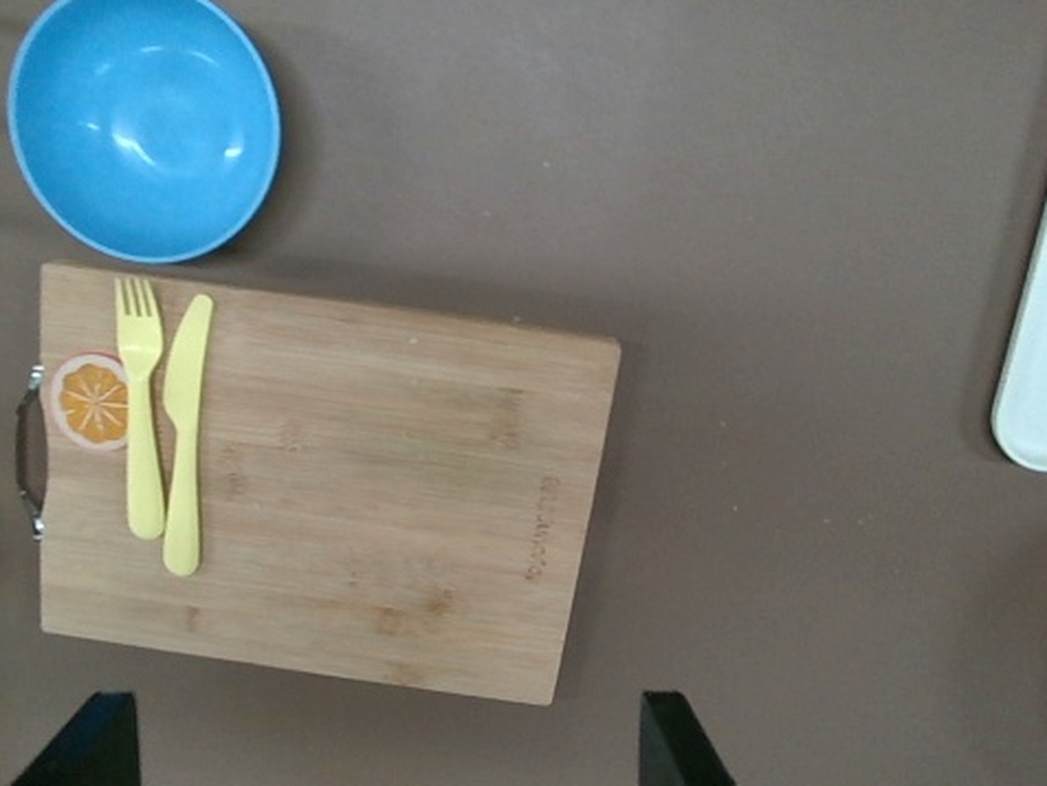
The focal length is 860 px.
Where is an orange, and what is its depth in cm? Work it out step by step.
Location: (89, 399)
Opposite edges: (87, 353), (87, 448)
Size in the image = 448 − 353 = 95 px
Physical size ≈ 5.6 cm
Distance = focal length × physical size ÷ size in the image = 860 × 5.6 ÷ 95 = 50.7 cm
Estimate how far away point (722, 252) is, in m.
0.471
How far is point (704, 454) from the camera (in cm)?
50.2
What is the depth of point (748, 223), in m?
0.466
